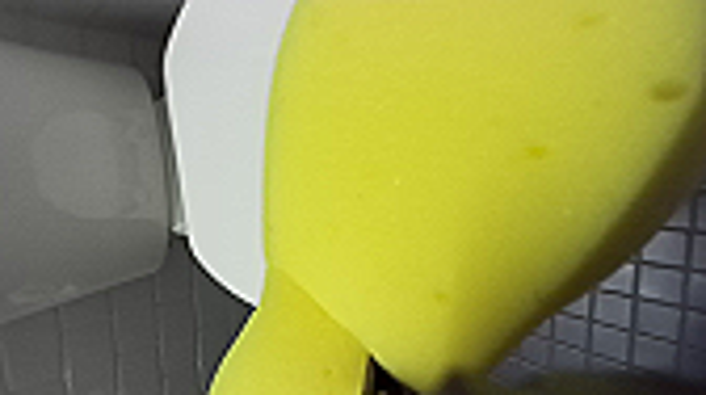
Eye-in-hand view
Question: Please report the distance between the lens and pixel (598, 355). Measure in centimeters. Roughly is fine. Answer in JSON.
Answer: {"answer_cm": 53}

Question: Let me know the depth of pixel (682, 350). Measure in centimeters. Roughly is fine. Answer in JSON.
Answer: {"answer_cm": 47}

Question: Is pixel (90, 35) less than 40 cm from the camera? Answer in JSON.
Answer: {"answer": false}

